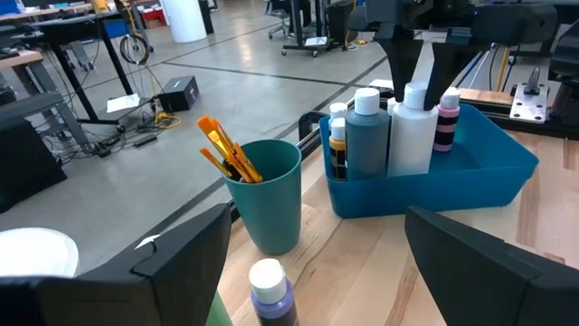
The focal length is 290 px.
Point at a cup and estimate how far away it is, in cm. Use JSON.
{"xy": [269, 194], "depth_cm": 28.5}
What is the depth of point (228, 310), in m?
0.304
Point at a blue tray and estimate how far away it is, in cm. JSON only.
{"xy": [507, 168], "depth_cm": 33.6}
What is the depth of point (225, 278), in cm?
33.6
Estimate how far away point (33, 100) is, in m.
2.091
